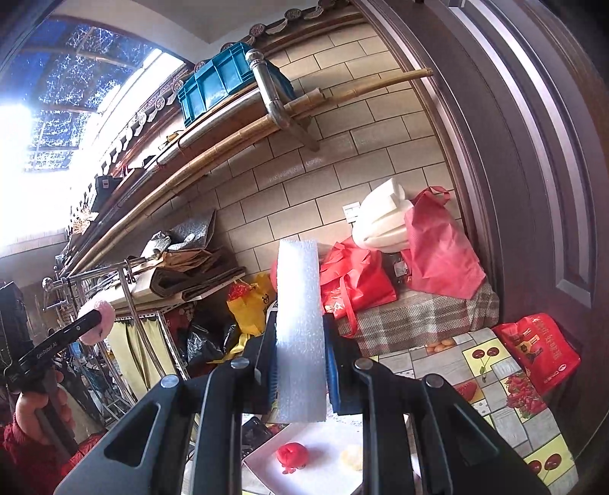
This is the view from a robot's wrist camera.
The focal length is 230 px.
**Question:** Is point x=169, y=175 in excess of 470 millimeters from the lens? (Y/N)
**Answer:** Y

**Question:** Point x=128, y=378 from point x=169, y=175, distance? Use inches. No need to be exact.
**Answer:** roughly 65 inches

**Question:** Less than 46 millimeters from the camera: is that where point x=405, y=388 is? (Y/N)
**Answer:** N

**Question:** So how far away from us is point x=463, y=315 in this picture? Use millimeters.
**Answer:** roughly 641 millimeters

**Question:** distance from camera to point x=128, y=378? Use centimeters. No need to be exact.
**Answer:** roughly 134 centimeters

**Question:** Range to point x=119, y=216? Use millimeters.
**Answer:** roughly 1070 millimeters

